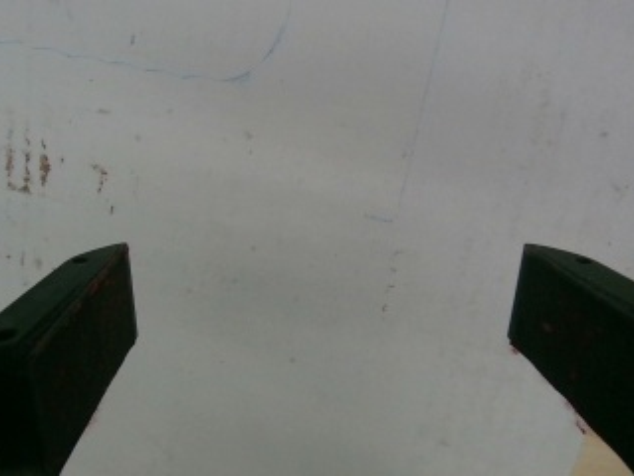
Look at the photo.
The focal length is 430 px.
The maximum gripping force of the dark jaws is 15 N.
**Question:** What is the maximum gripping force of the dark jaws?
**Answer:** 15 N

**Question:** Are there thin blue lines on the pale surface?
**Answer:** Yes, there are.

**Question:** How far do you reckon the spot at <131, 58> is from the white table cover at <288, 149> (cm)? A rough figure will do. Number only.
**Answer:** 9

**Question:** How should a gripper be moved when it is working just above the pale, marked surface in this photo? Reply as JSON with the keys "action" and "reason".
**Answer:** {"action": "lower it slowly and stop at light contact", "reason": "pressing or dragging the jaws could scratch the surface"}

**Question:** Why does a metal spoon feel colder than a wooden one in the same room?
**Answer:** Metal conducts heat away from your hand faster than wood does.

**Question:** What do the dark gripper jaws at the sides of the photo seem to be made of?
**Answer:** They seem to be made of hard plastic or painted metal.

